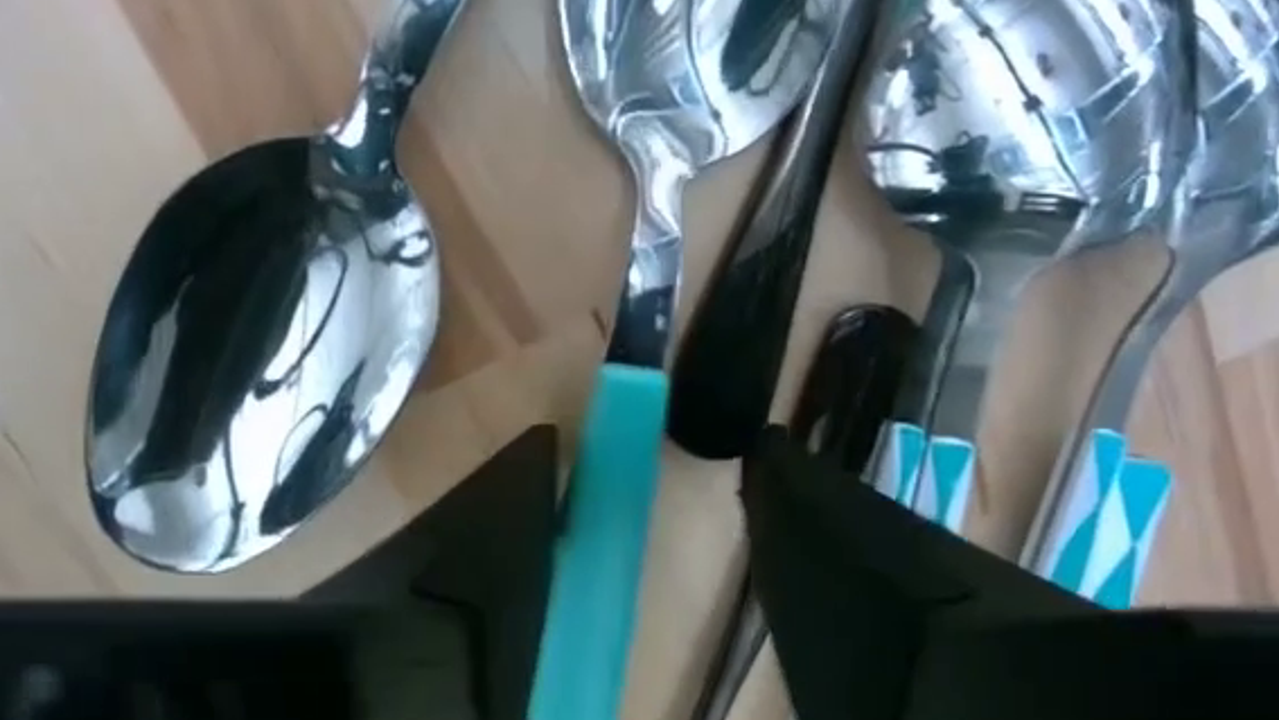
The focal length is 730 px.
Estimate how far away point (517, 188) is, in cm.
10.4
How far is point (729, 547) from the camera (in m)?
0.119
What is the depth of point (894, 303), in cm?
11.4
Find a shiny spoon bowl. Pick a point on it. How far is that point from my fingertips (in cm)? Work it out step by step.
Where the fingertips would meet: at (653, 456), depth ~ 10.9 cm
Shiny spoon bowl: at (1025, 125), depth ~ 10.1 cm
Forward = object depth - fingertip depth = 10.1 - 10.9 = -0.8 cm
Right of the fingertips ~ 5.1 cm
Down from the fingertips ~ -4.7 cm
Total distance = sqrt(forward**2 + right**2 + down**2) = sqrt((-0.8)**2 + 5.1**2 + (-4.7)**2) = 7.0 cm
